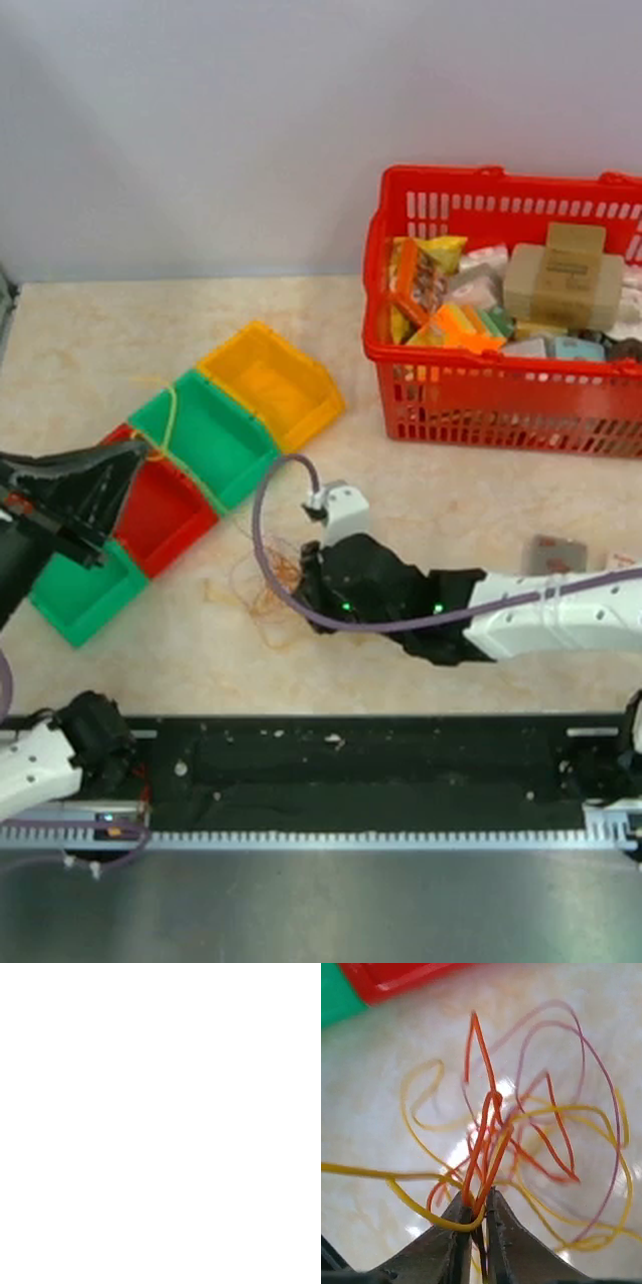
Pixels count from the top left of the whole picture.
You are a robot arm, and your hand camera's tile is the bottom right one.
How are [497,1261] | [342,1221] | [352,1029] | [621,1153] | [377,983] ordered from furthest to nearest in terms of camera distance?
[352,1029] → [342,1221] → [377,983] → [621,1153] → [497,1261]

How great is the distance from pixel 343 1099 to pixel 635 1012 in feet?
0.694

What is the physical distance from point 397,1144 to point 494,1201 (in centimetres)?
16.0

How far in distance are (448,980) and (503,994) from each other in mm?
45

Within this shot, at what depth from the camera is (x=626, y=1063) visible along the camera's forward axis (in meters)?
0.223

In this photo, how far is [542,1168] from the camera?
232 mm

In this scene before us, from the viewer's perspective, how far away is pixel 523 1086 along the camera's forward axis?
24.5 cm

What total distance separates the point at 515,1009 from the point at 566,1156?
0.100 metres

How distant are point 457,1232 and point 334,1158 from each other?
22.3cm

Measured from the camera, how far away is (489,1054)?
0.258 metres

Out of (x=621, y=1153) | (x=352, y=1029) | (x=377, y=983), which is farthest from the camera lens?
(x=352, y=1029)

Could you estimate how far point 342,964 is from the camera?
0.819 feet

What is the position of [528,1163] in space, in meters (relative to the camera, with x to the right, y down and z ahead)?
(0.028, 0.024, 0.236)

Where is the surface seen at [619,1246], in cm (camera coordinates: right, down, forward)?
(7.5, 6.7, 20.9)

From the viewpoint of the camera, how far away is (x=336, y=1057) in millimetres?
311

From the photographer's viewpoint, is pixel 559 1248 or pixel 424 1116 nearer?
pixel 559 1248

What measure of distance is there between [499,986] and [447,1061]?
5.9 centimetres

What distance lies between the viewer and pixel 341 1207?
28.7 cm

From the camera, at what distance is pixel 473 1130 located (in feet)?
0.835

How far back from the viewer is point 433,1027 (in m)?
0.279

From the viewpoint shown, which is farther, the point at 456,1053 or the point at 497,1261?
the point at 456,1053

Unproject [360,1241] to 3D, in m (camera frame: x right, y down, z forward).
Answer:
(-0.086, 0.083, 0.276)

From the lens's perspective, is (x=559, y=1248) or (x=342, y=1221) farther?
(x=342, y=1221)
